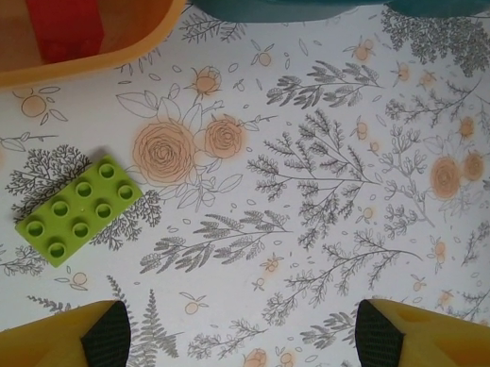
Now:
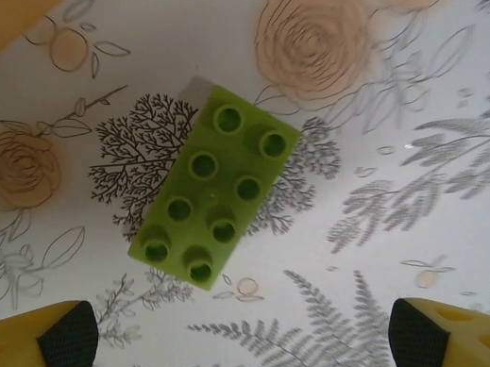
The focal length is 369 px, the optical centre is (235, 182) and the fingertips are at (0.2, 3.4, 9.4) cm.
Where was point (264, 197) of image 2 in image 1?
[111, 222]
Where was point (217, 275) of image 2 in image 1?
[64, 261]
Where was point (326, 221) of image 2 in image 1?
[142, 251]
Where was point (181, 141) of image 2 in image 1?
[75, 176]
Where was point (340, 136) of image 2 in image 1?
[164, 205]
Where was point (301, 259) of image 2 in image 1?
[120, 271]
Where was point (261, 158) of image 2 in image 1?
[118, 197]
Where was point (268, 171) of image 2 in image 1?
[119, 205]
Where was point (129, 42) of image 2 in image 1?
[69, 116]
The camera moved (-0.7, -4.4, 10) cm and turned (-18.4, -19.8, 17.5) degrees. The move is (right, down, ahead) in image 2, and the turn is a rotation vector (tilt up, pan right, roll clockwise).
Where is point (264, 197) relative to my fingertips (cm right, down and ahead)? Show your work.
Match in image 1: (111, 222)
Lens distortion: small
Without the rotation = (111, 222) rotated by (18.4, 19.8, -17.5) degrees = (241, 119)
Disparity in y = 119 - 197 = -78 px
Pixels from centre = 119 - 182 = -63 px
Depth = (focal length * move down - pixels from centre * move ahead) / disparity = (369 * (-4.4) - (-63) * 10) / (-78) = (-1623.6 - (-630)) / (-78) = -993.6 / (-78) = 12.7 cm
Right of the camera = (x - centre x) * depth / focal length = (264 - 235) * 12.7 / 369 = 1.0 cm
Down from the camera = (y - centre y) * depth / focal length = (197 - 182) * 12.7 / 369 = 0.5 cm
From the fingertips = (right, down, depth) - fingertips = (1.0, 0.5, 12.7) - (0.2, 3.4, 9.4) = (0.8, -2.9, 3.3) cm
Between the fingers? no
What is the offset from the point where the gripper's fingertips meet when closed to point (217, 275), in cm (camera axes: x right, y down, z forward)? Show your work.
Match in image 1: (64, 261)
Lens distortion: small
Without the rotation = (64, 261) rotated by (18.4, 19.8, -17.5) degrees = (215, 164)
Disparity in y = 164 - 275 = -111 px
Pixels from centre = 164 - 182 = -18 px
Depth = (focal length * move down - pixels from centre * move ahead) / disparity = (369 * (-4.4) - (-18) * 10) / (-111) = (-1623.6 - (-180)) / (-111) = -1443.6 / (-111) = 13.0 cm
Right of the camera = (x - centre x) * depth / focal length = (217 - 235) * 13.0 / 369 = -0.6 cm
Down from the camera = (y - centre y) * depth / focal length = (275 - 182) * 13.0 / 369 = 3.3 cm
From the fingertips = (right, down, depth) - fingertips = (-0.6, 3.3, 13.0) - (0.2, 3.4, 9.4) = (-0.8, -0.1, 3.6) cm
Between the fingers? no
